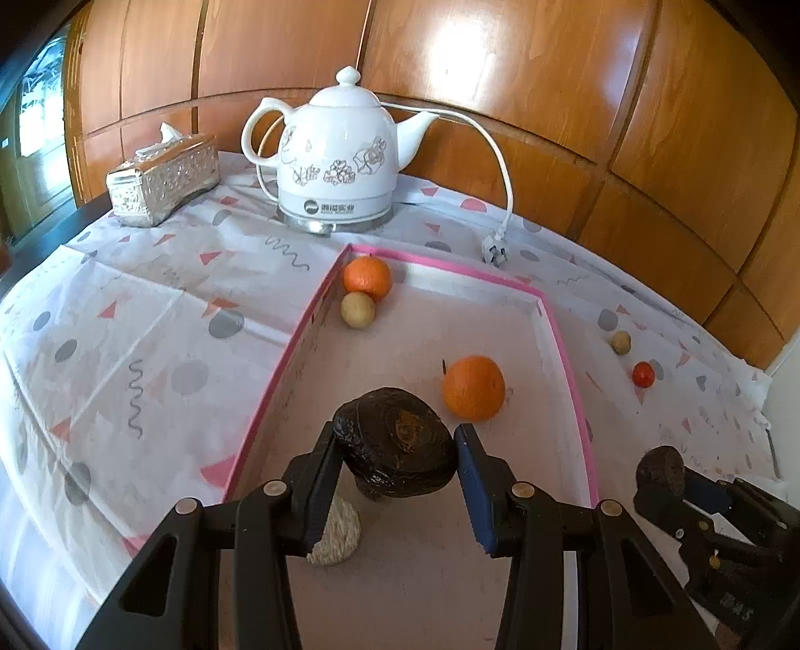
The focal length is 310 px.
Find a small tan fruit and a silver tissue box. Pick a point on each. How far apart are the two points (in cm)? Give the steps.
Small tan fruit: at (356, 308), depth ≈ 21.1 cm
Silver tissue box: at (170, 172), depth ≈ 28.7 cm
Offset in the image plane ≈ 35.9 cm
Depth offset = 28.7 − 21.1 = 7.6 cm
Total distance = √(offset in the image plane² + depth offset²) = √(35.9² + 7.6²) = 36.7 cm
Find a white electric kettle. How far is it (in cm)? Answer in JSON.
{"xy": [343, 150], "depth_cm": 25.9}
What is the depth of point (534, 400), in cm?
20.8
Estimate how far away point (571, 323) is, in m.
0.286
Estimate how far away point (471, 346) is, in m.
0.234
